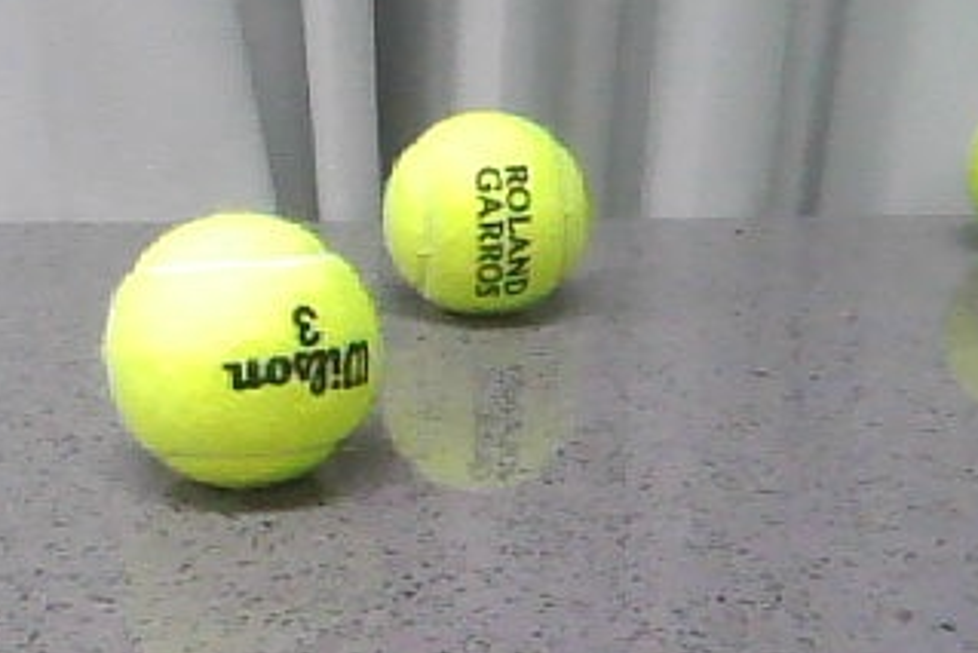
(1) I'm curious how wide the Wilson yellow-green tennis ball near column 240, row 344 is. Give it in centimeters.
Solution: 6.6 cm.
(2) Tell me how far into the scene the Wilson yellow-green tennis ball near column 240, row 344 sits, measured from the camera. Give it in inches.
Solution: 13.6 in.
